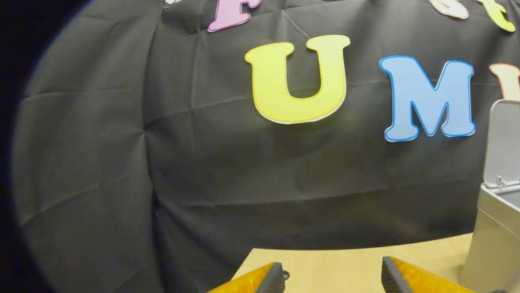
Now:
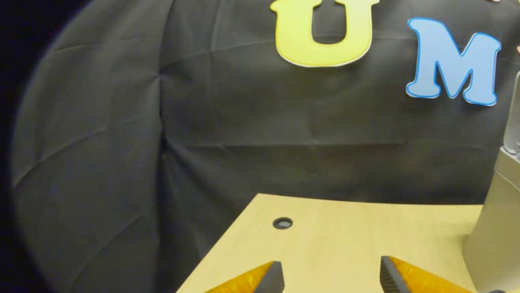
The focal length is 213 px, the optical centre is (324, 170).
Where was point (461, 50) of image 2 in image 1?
[434, 84]
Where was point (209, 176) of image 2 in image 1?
[203, 232]
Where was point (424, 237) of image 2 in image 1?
hidden
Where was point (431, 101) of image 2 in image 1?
[411, 142]
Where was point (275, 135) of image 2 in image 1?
[263, 192]
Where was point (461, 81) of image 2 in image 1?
[438, 116]
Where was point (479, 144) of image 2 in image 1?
[464, 175]
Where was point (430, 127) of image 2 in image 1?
[412, 168]
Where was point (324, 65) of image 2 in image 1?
[302, 120]
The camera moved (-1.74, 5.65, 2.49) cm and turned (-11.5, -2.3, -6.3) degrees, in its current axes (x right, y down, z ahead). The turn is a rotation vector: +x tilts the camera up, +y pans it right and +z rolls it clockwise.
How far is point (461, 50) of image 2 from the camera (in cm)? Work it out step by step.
Same point in image 1: (434, 84)
Lens distortion: too large to triangulate
Depth by eye ≈ 51.3 cm
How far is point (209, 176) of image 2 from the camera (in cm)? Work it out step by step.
Same point in image 1: (203, 232)
Lens distortion: too large to triangulate
Depth by eye ≈ 80.8 cm
